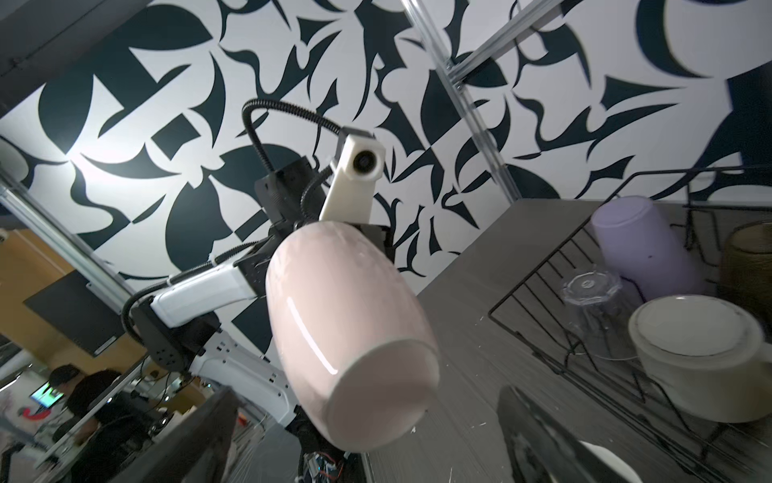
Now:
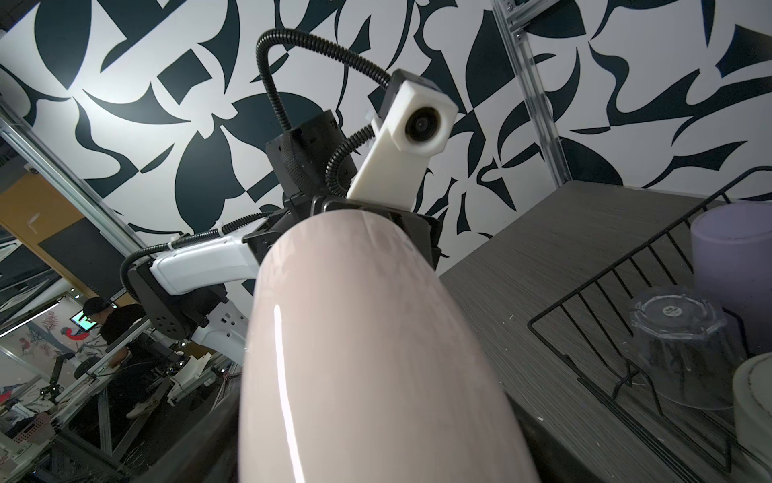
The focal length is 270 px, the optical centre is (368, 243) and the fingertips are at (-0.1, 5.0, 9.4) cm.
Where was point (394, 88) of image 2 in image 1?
[342, 140]
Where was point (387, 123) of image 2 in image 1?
[340, 163]
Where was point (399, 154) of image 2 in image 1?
[351, 183]
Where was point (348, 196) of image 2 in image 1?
[320, 217]
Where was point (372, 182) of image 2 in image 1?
[336, 204]
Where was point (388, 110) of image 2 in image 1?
[340, 155]
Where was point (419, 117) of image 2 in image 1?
[362, 157]
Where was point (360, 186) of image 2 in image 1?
[328, 208]
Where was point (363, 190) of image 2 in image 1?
[331, 210]
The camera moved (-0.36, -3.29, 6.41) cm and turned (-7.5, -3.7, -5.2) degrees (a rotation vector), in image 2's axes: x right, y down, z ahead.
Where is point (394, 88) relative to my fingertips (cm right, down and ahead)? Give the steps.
In image 1: (342, 140)
Lens distortion: small, but non-square pixels can throw off triangulation
Depth by eye ≈ 15.9 cm
Right of the camera ≈ 1.5 cm
Down from the camera ≈ -8.6 cm
Offset = (right, down, depth) − fingertips = (1.5, -8.6, 15.9) − (-0.1, 5.0, 9.4) = (1.6, -13.6, 6.5) cm
Would closing now pinch that exact spot? no
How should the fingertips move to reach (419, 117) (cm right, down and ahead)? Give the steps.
In image 1: (362, 157)
Lens distortion: small, but non-square pixels can throw off triangulation
Depth by eye ≈ 15.7 cm
Right of the camera ≈ 3.0 cm
Down from the camera ≈ -6.9 cm
Offset = (right, down, depth) − fingertips = (3.0, -6.9, 15.7) − (-0.1, 5.0, 9.4) = (3.1, -11.9, 6.3) cm
Would closing now pinch that exact spot? no
